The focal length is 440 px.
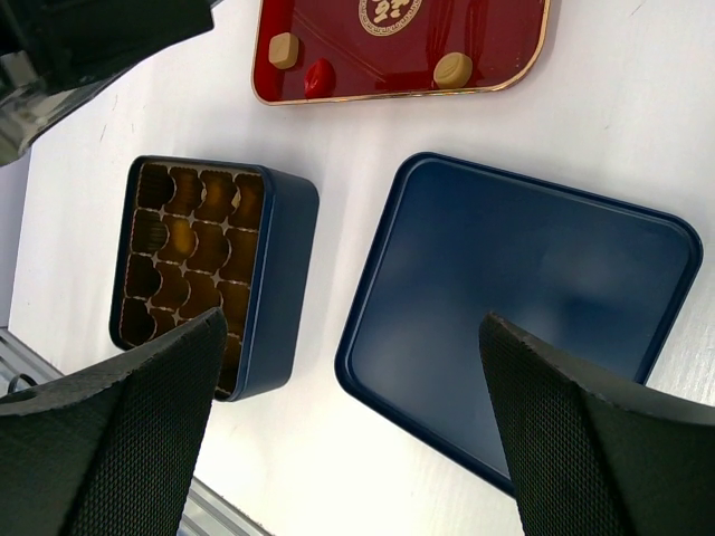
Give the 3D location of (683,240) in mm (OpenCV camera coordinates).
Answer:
(172, -14, 229)

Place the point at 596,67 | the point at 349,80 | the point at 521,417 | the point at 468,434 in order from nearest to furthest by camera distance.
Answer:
1. the point at 521,417
2. the point at 596,67
3. the point at 468,434
4. the point at 349,80

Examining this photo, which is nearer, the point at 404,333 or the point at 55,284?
the point at 404,333

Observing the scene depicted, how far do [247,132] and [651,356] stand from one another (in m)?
0.359

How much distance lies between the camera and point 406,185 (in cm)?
31.7

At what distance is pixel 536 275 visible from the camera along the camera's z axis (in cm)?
26.8

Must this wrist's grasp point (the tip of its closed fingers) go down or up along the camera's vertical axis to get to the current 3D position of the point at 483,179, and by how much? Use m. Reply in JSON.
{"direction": "up", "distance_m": 0.076}

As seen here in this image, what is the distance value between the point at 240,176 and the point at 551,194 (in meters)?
0.224

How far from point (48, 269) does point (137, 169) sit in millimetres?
329

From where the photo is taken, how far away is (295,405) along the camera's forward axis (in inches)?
14.47

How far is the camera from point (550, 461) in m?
0.094

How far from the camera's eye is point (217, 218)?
14.61 inches

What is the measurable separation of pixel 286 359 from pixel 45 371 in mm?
451

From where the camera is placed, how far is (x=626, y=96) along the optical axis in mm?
246

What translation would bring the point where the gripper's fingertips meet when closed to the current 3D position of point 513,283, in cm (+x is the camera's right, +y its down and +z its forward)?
(10.0, -0.8, 12.6)

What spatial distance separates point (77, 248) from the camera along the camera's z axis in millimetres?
569

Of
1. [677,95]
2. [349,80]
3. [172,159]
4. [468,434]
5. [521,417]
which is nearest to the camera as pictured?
[521,417]

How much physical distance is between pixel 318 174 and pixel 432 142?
0.101 m

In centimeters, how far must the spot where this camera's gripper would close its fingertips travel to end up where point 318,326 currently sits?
21.2

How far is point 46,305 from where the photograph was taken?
613mm

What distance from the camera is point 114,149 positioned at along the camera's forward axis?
0.527 metres

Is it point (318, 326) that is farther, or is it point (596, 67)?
point (318, 326)

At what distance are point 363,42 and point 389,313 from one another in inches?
8.25

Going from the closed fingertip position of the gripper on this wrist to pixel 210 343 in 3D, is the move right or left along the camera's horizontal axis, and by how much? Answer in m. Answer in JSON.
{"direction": "left", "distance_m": 0.042}

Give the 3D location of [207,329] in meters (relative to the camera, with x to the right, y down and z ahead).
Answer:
(-0.045, 0.019, 0.129)

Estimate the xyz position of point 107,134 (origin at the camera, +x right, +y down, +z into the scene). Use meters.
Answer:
(-0.311, -0.164, 0.536)

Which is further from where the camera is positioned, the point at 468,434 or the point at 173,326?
the point at 173,326
